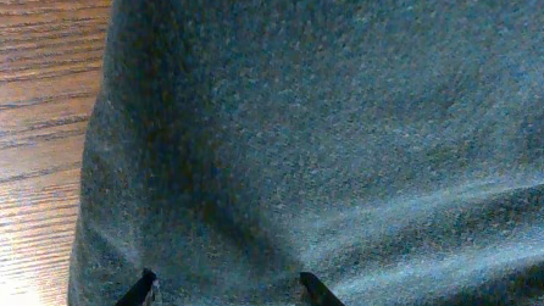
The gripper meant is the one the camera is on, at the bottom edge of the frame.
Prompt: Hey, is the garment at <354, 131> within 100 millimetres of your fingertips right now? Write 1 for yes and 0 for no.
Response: 1

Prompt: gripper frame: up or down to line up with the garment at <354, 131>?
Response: up

